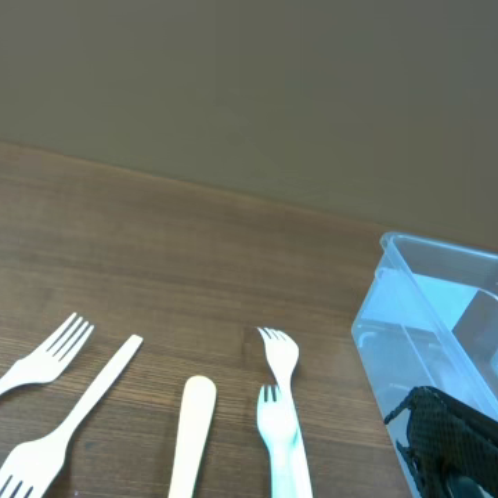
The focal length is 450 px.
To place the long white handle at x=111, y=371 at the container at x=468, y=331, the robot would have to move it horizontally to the right in the image.
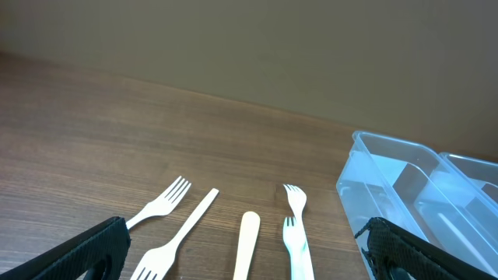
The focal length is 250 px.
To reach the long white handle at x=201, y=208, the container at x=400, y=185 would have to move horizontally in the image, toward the left.
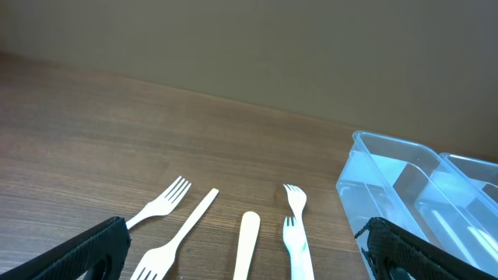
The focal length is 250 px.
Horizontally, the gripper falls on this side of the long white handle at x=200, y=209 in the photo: right
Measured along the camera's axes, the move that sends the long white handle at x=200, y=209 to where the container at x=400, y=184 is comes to 31 centimetres to the right, 1 centimetre up and 10 centimetres forward.
